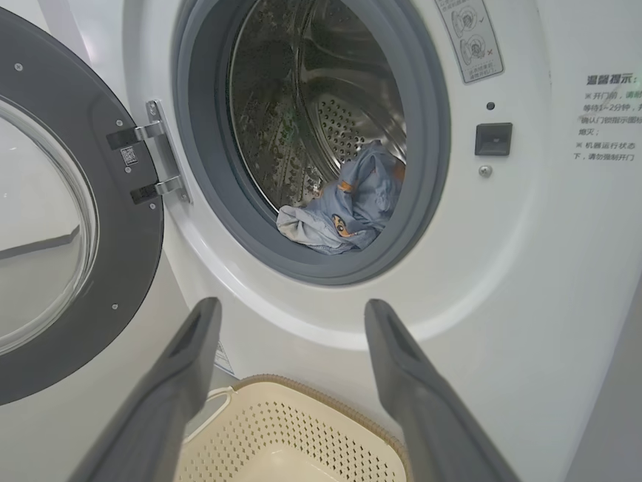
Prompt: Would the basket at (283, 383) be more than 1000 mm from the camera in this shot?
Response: no

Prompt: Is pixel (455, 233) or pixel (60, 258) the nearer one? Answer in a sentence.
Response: Pixel (455, 233) is closest.

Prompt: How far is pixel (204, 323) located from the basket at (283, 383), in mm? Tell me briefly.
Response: About 464 mm apart.

